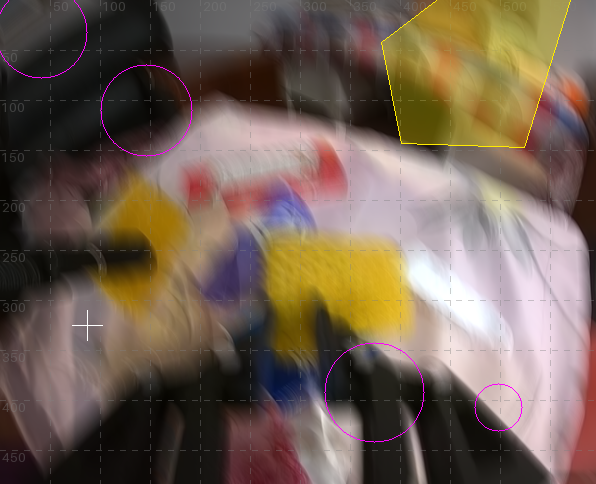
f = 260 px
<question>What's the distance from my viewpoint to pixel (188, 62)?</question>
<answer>Its depth is about 355 mm.</answer>
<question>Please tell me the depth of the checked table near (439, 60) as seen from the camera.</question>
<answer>About 542 mm from the camera.</answer>
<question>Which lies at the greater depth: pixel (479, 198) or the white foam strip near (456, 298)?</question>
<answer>I'd go with pixel (479, 198).</answer>
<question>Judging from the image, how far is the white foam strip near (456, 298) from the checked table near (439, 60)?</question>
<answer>approx 758 mm</answer>
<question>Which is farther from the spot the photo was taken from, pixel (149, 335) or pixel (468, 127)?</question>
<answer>Looks like pixel (468, 127).</answer>
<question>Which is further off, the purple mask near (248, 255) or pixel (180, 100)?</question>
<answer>Pixel (180, 100) sits farther back.</answer>
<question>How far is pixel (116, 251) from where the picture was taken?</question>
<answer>I'd estimate 112 mm.</answer>
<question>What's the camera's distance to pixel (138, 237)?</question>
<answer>Maybe 139 mm.</answer>
